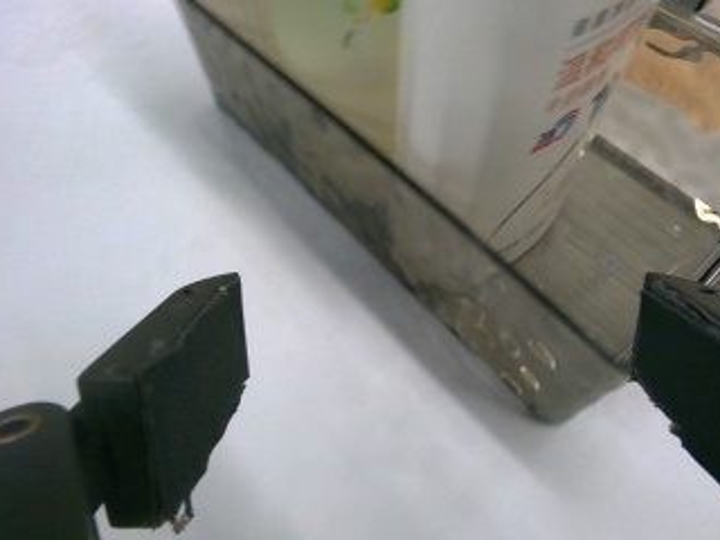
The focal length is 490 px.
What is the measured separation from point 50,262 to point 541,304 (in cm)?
22.9

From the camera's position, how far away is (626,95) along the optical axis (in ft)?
0.790

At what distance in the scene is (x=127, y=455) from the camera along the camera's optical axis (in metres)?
0.067

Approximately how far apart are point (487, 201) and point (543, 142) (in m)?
0.027

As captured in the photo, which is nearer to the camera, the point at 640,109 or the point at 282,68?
the point at 282,68

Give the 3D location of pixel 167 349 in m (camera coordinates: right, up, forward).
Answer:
(-0.027, -0.011, 0.072)

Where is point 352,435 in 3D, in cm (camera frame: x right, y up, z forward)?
(-0.3, -6.7, 19.8)

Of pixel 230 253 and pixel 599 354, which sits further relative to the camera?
pixel 230 253

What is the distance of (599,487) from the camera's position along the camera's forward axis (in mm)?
182

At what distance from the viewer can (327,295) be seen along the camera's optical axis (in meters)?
0.230

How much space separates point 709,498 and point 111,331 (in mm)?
258

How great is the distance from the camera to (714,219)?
236 mm

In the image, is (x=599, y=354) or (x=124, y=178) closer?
(x=599, y=354)

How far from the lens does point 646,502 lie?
17.9 cm

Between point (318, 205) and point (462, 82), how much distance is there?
0.134 metres

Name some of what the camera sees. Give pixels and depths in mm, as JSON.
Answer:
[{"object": "white bottle", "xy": [505, 111], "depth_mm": 134}]

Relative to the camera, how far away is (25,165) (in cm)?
27.9

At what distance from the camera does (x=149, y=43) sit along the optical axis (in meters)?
0.325
